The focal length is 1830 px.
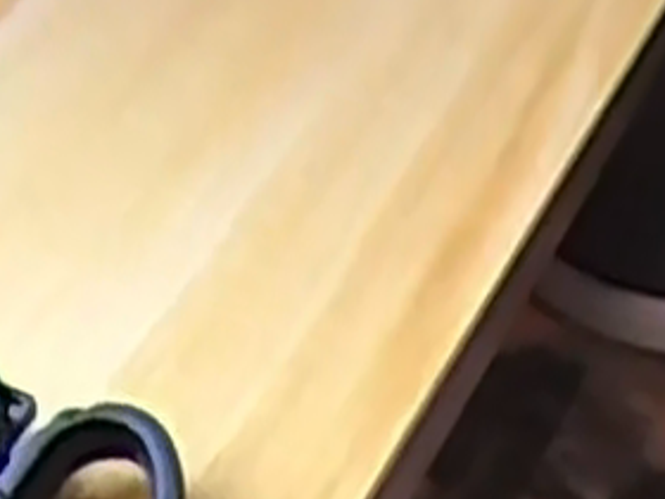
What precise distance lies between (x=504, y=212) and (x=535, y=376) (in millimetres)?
1198

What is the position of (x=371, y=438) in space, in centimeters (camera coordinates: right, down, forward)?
(0.6, 2.9, 27.5)

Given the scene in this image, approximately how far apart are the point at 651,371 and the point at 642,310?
6.8 centimetres

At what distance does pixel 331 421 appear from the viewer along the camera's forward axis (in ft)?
0.914

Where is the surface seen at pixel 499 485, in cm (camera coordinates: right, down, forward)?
(12.9, 18.2, 140.2)

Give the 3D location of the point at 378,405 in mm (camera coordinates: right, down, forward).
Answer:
(7, 24, 283)

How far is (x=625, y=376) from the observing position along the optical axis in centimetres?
150.5

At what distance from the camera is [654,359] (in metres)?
1.519

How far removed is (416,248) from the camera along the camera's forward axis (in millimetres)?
301

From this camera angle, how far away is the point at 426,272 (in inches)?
11.76

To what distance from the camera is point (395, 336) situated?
0.292 m

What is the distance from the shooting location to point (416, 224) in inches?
11.96

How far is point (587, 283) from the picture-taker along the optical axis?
5.157ft

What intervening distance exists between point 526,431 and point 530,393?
0.130 feet

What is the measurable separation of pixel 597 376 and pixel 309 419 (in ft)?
4.122

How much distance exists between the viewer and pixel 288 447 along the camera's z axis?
274mm

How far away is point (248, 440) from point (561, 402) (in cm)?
122.6
